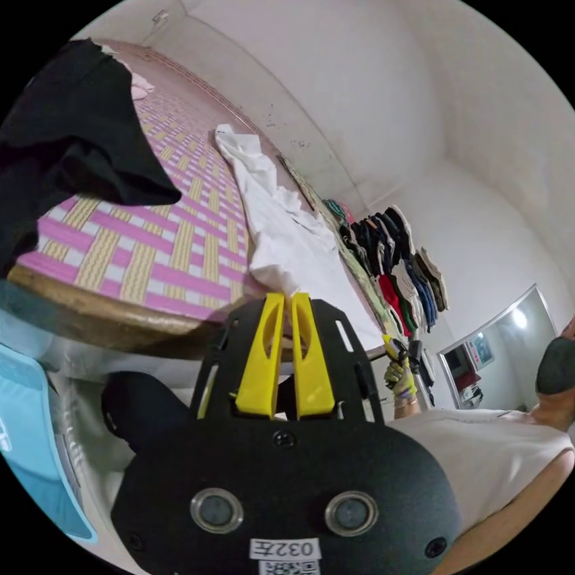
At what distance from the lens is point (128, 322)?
0.333ft

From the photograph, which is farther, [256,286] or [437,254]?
[437,254]

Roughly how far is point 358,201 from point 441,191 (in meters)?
1.37

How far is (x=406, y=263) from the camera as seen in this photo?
110.5 centimetres

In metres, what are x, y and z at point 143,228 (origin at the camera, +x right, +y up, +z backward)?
(-0.129, 0.053, -0.137)

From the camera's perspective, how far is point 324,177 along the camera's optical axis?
228.8 cm

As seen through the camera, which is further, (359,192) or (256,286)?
(359,192)

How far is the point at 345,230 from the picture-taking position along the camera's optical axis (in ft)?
4.62

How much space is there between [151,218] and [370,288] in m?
1.17

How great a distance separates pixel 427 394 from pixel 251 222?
7.937 feet

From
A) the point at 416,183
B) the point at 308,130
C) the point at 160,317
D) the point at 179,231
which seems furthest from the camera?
the point at 416,183

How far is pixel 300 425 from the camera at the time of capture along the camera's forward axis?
50 mm

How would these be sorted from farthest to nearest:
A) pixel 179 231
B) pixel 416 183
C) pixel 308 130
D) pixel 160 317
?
pixel 416 183, pixel 308 130, pixel 179 231, pixel 160 317

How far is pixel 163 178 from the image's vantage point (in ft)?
0.55

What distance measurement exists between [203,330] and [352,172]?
2.83 m

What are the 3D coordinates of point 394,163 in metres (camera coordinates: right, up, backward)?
(1.547, 1.839, -2.179)

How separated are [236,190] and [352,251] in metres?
1.15

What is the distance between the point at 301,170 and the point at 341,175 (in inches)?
22.55

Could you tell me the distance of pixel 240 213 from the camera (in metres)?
0.32

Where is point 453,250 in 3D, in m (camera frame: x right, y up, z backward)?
(2.214, 0.519, -1.932)

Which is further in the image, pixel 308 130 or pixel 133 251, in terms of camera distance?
pixel 308 130

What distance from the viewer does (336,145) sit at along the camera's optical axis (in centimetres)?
191.2

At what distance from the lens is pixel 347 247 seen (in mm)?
1349
